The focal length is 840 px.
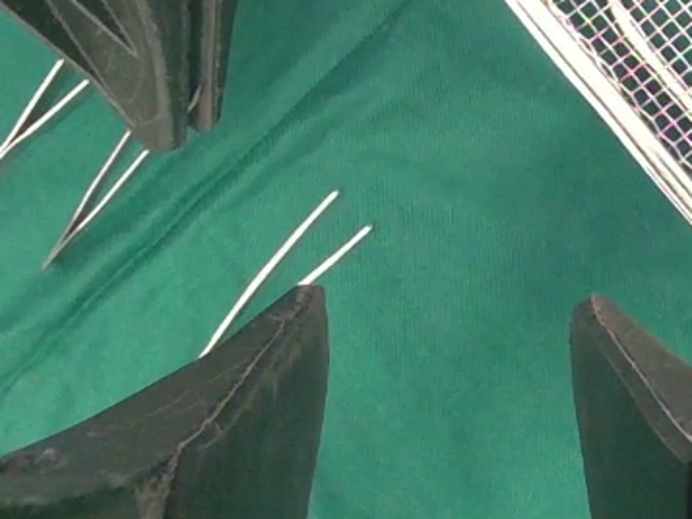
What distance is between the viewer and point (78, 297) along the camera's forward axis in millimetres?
319

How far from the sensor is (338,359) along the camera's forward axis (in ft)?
0.95

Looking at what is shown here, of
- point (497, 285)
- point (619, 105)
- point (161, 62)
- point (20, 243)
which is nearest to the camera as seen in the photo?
point (619, 105)

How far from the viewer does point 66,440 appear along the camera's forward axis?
0.291 ft

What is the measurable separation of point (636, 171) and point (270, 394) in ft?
0.58

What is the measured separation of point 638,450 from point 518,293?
0.18 meters

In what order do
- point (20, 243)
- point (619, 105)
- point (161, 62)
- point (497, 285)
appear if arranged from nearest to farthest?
point (619, 105) < point (161, 62) < point (497, 285) < point (20, 243)

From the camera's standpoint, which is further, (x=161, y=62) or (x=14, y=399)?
(x=14, y=399)

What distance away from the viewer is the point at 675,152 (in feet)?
0.78

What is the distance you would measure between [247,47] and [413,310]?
4.08 inches

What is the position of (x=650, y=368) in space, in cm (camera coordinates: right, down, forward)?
(3.8, 1.4, 10.0)

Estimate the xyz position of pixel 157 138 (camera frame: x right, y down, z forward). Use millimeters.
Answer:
(-53, -35, 250)

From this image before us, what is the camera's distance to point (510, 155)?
25.8cm

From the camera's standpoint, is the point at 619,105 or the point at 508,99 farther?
the point at 508,99

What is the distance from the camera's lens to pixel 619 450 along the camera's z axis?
0.326 feet

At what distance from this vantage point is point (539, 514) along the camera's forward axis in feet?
0.91

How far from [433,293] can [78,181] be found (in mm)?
134

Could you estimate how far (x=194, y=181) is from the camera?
0.973 feet

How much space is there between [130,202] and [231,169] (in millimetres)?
40

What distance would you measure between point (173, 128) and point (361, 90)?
0.203 feet

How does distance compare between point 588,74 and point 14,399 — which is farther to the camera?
point 14,399

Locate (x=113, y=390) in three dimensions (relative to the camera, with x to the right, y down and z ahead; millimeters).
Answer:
(-83, 47, 321)

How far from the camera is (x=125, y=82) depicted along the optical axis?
23.9 centimetres
